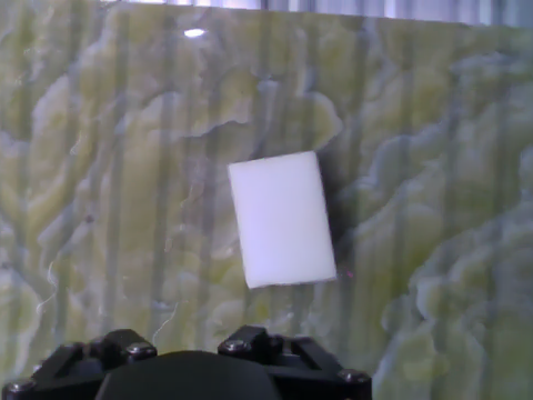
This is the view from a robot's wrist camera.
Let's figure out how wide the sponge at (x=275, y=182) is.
6.7 cm

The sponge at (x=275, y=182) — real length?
9.6 cm

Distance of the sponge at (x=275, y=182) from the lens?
38.0 cm

